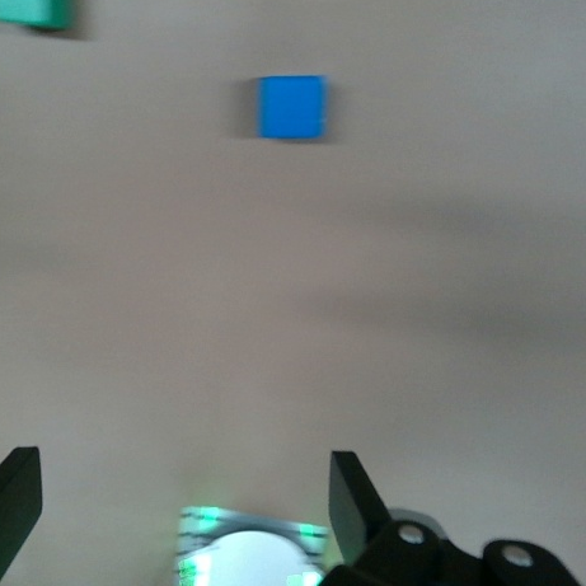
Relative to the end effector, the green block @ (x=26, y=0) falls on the left.
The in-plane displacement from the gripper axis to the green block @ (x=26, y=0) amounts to 6 inches to the left and 10 inches up.
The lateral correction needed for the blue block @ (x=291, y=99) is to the right.
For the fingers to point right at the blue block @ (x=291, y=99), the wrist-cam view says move up.
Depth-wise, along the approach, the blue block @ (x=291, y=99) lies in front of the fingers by 10 inches.
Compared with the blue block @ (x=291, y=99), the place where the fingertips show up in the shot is lower.
